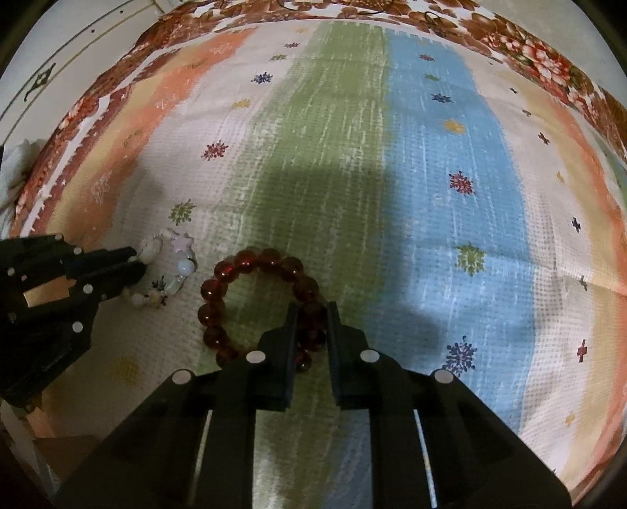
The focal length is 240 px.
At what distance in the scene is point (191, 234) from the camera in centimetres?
14.3

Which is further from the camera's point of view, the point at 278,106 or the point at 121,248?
the point at 278,106

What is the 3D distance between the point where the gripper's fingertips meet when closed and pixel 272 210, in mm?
70

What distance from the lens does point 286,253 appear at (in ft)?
0.44

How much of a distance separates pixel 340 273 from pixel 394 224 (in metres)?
0.04

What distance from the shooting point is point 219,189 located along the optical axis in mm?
154

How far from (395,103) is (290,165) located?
12.0cm

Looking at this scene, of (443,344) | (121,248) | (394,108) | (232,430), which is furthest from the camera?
(394,108)

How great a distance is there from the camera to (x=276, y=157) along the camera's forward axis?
161 millimetres

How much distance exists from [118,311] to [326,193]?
0.17 m

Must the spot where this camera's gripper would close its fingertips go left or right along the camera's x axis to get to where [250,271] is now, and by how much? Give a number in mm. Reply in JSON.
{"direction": "left", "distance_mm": 36}

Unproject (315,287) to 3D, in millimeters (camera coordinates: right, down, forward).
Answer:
(1, 17, 121)

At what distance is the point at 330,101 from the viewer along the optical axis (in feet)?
0.60

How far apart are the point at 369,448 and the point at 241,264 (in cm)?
12.1

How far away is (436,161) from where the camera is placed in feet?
0.49

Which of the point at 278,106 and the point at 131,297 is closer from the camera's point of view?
the point at 131,297

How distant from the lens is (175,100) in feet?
0.69

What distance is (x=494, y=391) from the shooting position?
93mm

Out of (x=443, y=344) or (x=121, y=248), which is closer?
(x=443, y=344)

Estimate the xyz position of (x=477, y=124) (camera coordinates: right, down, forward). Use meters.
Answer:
(0.157, -0.124, 0.166)

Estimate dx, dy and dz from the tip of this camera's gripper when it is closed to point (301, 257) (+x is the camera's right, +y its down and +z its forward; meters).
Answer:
(-0.008, -0.034, 0.004)

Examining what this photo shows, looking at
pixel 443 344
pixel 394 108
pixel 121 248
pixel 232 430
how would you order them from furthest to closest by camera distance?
pixel 394 108
pixel 121 248
pixel 443 344
pixel 232 430

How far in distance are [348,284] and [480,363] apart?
0.09 meters

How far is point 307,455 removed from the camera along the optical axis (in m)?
0.09

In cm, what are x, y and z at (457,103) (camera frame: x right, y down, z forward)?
(14.8, -15.5, 17.9)

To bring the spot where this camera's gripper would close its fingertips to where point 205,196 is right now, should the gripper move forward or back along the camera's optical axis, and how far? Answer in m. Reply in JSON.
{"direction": "forward", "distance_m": 0.024}

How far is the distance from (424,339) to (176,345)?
5.47 inches
